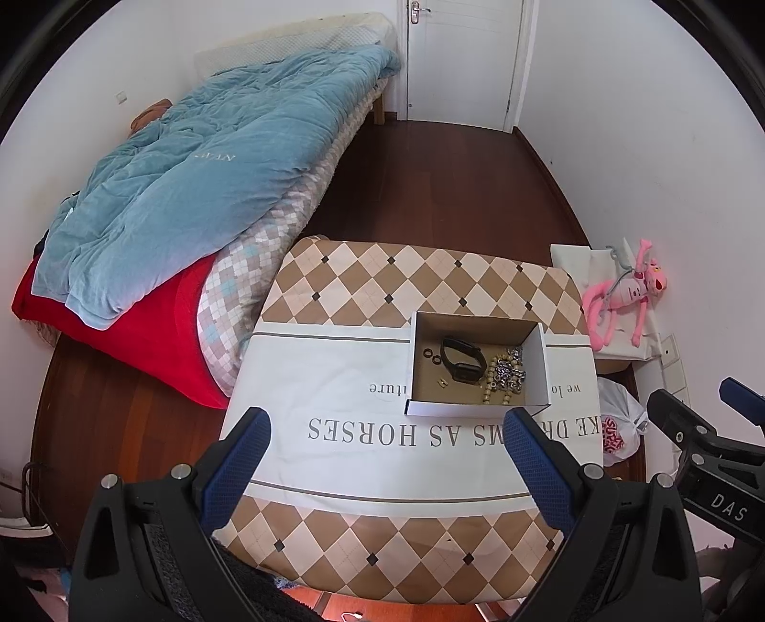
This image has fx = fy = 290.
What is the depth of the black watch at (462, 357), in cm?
41.3
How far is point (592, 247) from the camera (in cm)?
105.9
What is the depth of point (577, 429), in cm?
35.3
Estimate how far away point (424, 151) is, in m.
1.621
